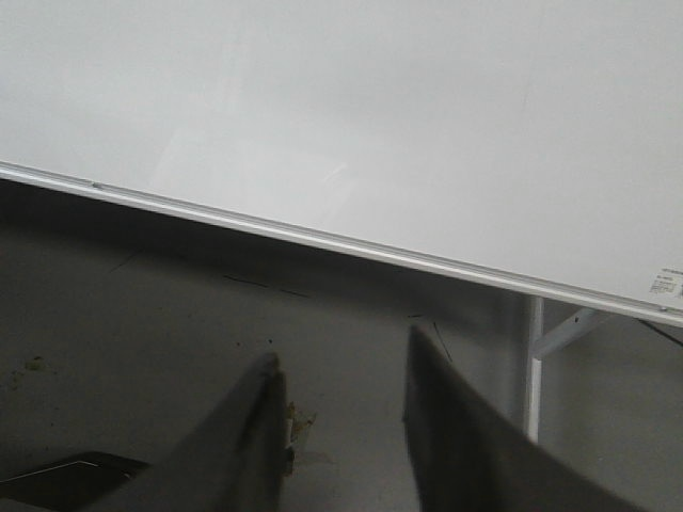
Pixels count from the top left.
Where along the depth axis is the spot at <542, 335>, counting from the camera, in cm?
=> 101.7 cm.
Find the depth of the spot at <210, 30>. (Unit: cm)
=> 39.4 cm.
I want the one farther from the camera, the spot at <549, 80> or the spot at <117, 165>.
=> The spot at <117, 165>.
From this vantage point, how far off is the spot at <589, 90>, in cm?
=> 36.9 cm.
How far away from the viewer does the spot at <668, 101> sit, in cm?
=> 36.4 cm.
